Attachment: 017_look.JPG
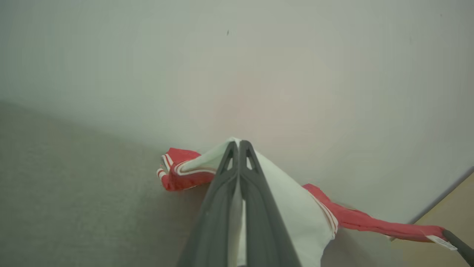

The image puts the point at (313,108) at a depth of 50.8cm.
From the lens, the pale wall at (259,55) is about 41.2cm away.
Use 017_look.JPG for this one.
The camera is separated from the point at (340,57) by 45.3cm.
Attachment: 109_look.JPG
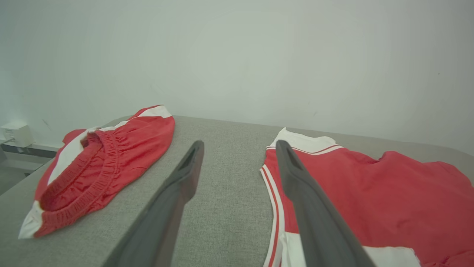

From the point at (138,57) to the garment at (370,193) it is 69.3cm.
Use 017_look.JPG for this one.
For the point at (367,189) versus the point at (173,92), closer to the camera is the point at (173,92).
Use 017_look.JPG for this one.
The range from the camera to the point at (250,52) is 40.6cm.
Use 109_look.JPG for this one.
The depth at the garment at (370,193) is 26.7cm.
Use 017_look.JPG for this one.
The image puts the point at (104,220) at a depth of 17.9cm.
